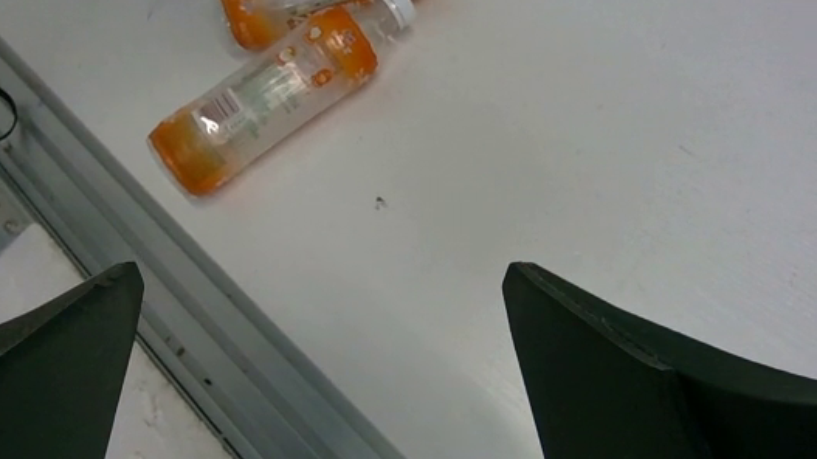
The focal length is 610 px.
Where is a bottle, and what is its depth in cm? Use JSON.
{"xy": [326, 59], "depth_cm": 43.9}
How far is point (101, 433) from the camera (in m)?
0.124
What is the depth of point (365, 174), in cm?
45.7
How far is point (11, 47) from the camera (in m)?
0.610
